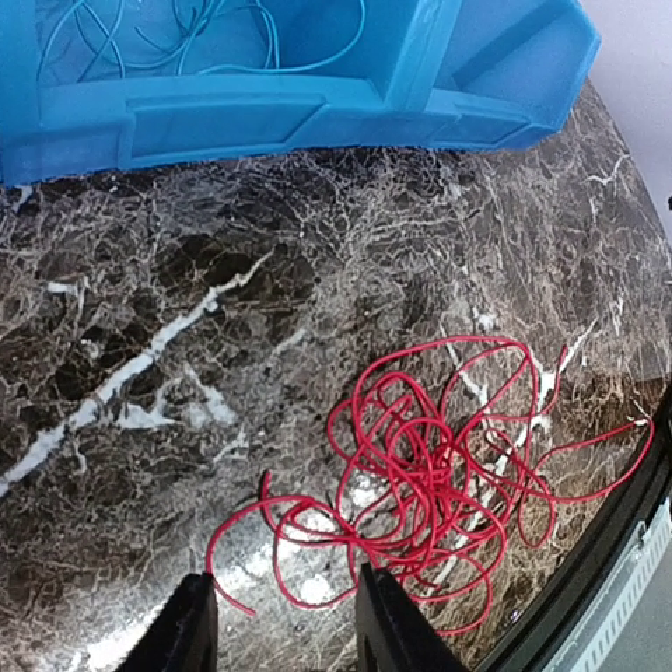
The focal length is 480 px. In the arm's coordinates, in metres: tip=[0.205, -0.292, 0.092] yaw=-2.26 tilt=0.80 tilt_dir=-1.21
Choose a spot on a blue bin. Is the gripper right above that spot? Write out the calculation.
Blue bin: at (514, 91)
Spot straight below the gripper: (186, 538)
Gap right in the picture ≈ 0.186 m
Gap up in the picture ≈ 0.245 m
Picture right, in the arm's axes = (cos(yaw), sin(yaw)) = (cos(-2.26), sin(-2.26)) = (-0.636, -0.772)
Picture up, in the arm's axes = (-sin(yaw), cos(yaw)) = (0.772, -0.636)
Move = gap right · picture right + gap up · picture up = 0.186 · (-0.636, -0.772) + 0.245 · (0.772, -0.636) = (0.071, -0.299) m
Target = tip + move = (0.205, -0.292) + (0.071, -0.299) = (0.276, -0.591) m
Length of the move = √(0.071² + (-0.299)²) = 0.307 m
Lined up (within 0.02 m)? 0.307 ≥ 0.02, so no
